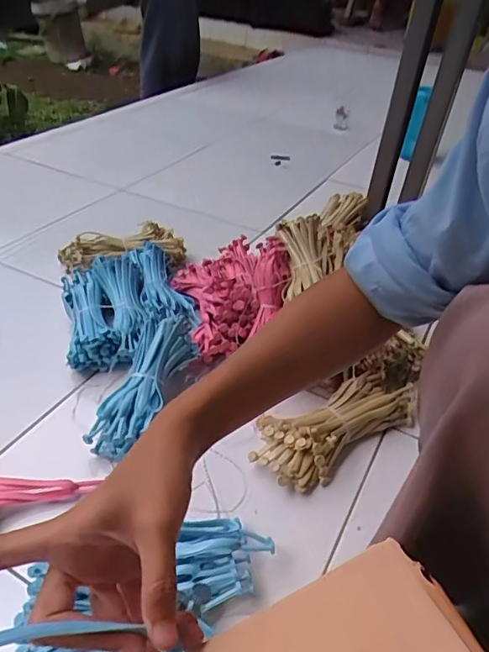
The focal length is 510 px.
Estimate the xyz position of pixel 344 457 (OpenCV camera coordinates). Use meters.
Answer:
(0.127, 0.166, 0.639)

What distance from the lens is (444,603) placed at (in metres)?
0.272

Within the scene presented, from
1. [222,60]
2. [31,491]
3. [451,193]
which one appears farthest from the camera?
[222,60]

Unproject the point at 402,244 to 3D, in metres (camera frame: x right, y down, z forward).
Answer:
(0.106, -0.055, 0.338)

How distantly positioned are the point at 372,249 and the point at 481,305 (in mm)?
100

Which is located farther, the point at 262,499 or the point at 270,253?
the point at 270,253

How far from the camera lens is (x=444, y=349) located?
0.306m

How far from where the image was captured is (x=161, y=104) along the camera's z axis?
5.750 ft

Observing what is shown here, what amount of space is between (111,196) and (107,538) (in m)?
1.015

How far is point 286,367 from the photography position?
33.9 cm

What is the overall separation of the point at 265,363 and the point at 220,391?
0.038 meters

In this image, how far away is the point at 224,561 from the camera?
507mm

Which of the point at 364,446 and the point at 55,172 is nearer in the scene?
the point at 364,446

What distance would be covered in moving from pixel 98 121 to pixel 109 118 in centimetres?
6.6

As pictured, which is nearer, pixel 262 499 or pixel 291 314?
pixel 291 314

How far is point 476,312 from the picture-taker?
0.274 m

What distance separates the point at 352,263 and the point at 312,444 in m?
0.301

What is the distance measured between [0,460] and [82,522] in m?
0.423

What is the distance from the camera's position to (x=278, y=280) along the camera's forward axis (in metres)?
0.706

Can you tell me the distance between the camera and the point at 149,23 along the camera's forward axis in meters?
1.700

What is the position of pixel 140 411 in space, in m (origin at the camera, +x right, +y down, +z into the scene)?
(-0.126, 0.104, 0.615)

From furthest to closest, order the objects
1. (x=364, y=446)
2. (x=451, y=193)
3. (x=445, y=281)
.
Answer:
(x=364, y=446) > (x=445, y=281) > (x=451, y=193)

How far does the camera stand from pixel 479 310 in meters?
0.274
